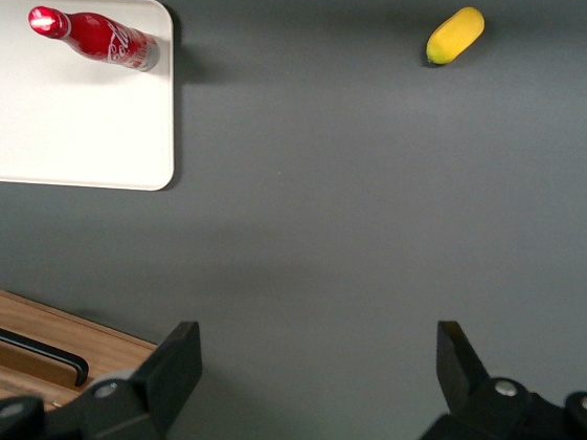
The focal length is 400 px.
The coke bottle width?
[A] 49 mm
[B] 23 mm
A
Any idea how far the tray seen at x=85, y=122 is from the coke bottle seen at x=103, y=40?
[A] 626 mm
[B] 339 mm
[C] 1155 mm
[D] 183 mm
D
